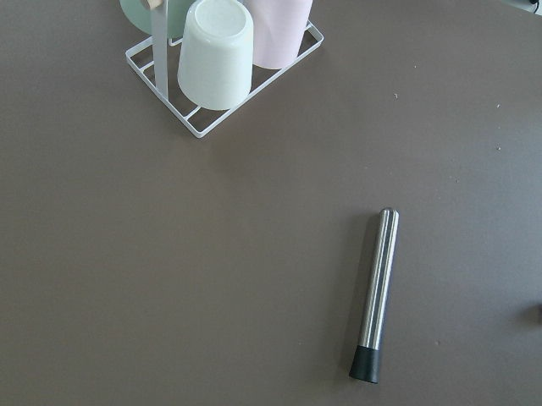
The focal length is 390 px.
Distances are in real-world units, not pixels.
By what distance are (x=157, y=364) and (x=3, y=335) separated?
5.91 inches

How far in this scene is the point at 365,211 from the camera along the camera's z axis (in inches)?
19.99

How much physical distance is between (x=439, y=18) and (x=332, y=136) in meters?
0.29

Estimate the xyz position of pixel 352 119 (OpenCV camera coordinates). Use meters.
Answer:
(0.111, -0.117, 0.536)

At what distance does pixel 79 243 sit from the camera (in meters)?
0.42

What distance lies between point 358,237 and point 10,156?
1.340 feet

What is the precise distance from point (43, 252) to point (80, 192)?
0.238 ft

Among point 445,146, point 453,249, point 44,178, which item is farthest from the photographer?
point 445,146

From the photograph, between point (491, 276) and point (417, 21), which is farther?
point (417, 21)

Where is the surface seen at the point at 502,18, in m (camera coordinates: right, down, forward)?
(0.385, -0.313, 0.653)

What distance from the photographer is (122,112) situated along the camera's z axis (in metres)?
0.46

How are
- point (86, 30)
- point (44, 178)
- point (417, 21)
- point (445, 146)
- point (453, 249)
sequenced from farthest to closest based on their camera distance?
point (417, 21) → point (445, 146) → point (453, 249) → point (86, 30) → point (44, 178)

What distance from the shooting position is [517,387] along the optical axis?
19.69 inches

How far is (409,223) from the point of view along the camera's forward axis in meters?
0.52

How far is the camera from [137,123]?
0.46m

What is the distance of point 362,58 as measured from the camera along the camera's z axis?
22.23 inches

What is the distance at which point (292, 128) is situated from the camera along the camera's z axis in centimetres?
51.1

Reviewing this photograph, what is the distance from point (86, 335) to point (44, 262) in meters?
0.09

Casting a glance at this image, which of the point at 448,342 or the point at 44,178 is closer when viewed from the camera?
the point at 44,178

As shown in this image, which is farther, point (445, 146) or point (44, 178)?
point (445, 146)

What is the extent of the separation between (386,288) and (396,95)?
275mm

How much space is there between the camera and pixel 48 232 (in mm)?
414

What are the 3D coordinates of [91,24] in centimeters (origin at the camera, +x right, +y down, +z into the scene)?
(-21.9, -22.2, 48.0)
